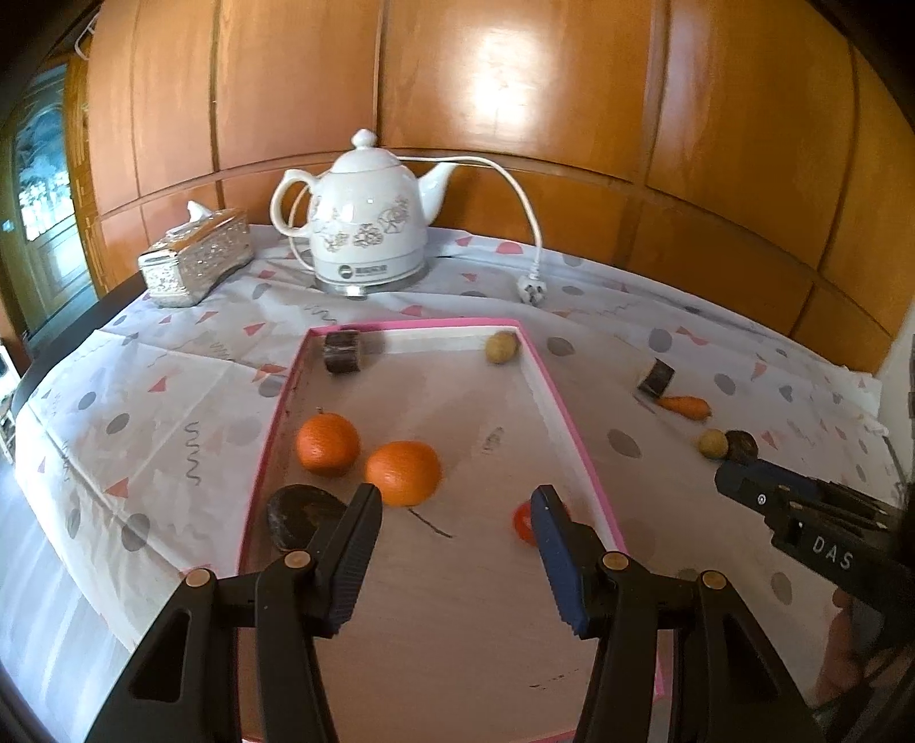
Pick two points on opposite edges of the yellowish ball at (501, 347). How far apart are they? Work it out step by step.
Real size ≈ 3.0 cm
Opposite edges: (485, 353), (519, 341)
Apparent size = √((519 − 485)² + (353 − 341)²) = 36 px
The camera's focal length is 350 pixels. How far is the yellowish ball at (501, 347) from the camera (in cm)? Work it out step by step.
Depth = focal length × real size / apparent size = 350 × 3.0 / 36 = 29.2 cm
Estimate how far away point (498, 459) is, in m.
0.225
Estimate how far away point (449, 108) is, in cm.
36.8
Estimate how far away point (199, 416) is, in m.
0.239
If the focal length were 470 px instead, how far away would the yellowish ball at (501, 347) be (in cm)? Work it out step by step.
Depth = focal length × real size / apparent size = 470 × 3.0 / 36 = 39.2 cm
